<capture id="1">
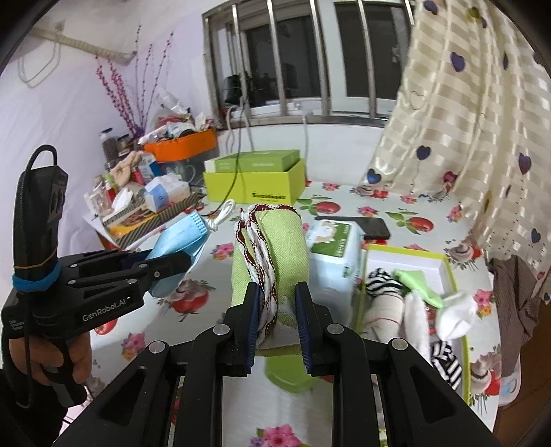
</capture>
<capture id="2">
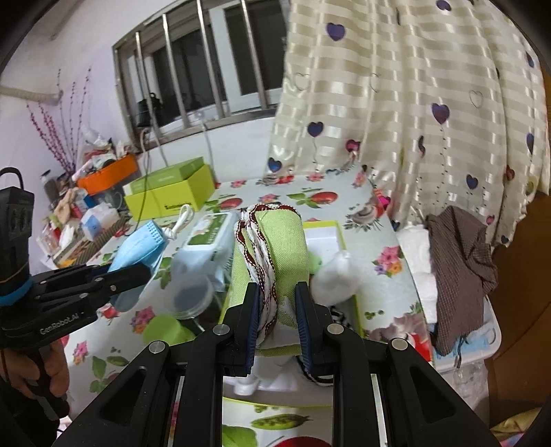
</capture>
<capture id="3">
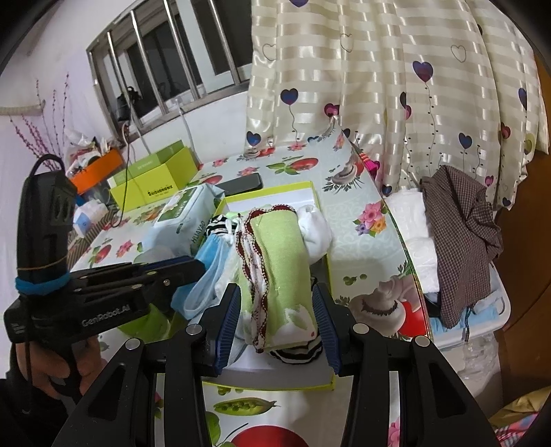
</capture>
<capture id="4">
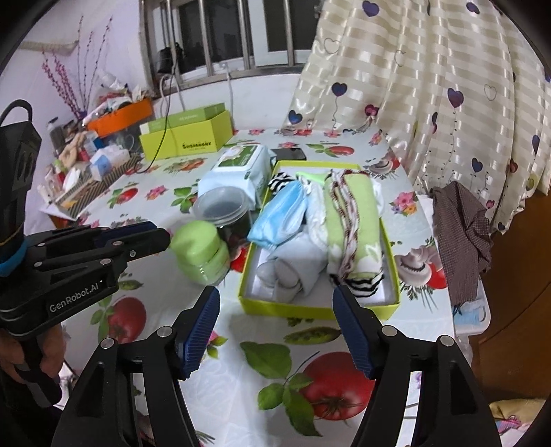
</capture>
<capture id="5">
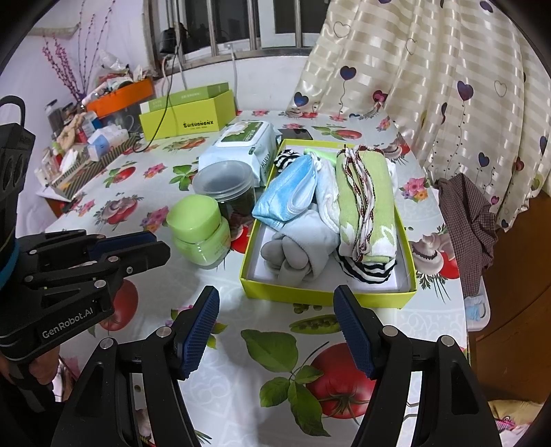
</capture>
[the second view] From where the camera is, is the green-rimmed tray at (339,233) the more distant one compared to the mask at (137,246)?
Yes.
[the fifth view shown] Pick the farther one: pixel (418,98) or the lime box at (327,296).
Pixel (418,98).
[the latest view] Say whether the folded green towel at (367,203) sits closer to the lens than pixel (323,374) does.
No.
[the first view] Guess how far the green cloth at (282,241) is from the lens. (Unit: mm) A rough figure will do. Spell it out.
One hundred forty-one millimetres.
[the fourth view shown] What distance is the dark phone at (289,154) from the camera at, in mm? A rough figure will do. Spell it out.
Four hundred sixty-six millimetres.
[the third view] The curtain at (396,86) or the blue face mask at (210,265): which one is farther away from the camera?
The curtain.
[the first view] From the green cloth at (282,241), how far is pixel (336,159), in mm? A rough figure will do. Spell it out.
Five hundred forty millimetres.
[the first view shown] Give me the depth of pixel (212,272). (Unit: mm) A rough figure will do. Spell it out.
Three hundred sixty-eight millimetres.
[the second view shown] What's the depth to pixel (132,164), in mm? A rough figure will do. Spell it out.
Six hundred seventy-two millimetres.
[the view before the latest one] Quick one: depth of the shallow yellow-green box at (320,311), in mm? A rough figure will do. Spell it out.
One hundred seventy-seven millimetres.
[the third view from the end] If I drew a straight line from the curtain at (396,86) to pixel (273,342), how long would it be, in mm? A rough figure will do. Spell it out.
Five hundred thirty-six millimetres.
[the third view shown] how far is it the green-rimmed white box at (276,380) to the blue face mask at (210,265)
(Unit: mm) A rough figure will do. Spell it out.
One hundred seventeen millimetres.
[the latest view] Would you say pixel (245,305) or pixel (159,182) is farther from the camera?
Pixel (159,182).
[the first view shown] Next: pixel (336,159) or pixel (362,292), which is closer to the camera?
Pixel (362,292).
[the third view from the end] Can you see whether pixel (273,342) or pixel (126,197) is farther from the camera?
Pixel (126,197).
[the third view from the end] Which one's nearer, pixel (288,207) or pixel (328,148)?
Pixel (288,207).
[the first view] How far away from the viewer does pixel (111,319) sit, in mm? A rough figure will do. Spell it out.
Ninety-one millimetres.
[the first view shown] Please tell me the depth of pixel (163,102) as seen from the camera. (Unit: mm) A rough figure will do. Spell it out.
Six hundred eight millimetres.
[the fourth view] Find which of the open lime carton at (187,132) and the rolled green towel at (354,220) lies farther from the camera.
The open lime carton.
